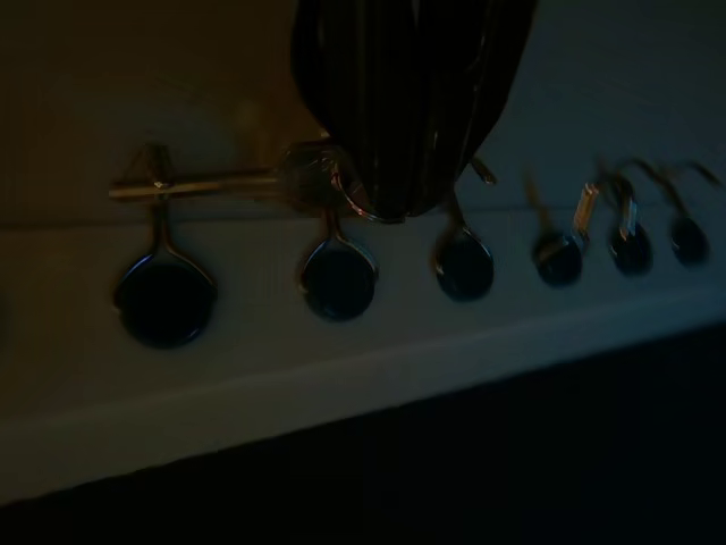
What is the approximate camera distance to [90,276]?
98 mm

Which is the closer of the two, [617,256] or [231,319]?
[231,319]

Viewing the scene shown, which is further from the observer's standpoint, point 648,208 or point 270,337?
point 648,208

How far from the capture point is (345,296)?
0.415 feet

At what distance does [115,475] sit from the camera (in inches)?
4.04

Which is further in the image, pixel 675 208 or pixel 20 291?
pixel 675 208

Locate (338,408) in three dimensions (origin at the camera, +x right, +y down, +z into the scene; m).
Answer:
(-0.007, 0.036, 0.125)

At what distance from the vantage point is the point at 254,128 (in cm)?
10.5

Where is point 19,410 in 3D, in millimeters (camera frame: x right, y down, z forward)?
(-73, 28, 94)

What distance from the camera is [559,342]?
0.476 ft

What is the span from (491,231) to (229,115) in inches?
3.51

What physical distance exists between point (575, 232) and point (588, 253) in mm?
10

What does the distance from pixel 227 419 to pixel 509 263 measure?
0.101 m

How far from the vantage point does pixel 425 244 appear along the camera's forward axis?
137 millimetres

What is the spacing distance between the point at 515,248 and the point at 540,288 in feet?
0.057

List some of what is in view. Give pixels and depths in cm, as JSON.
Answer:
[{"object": "keys", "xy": [306, 178], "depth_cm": 10.9}]

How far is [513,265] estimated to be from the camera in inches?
6.01

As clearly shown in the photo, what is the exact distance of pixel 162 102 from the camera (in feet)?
0.325
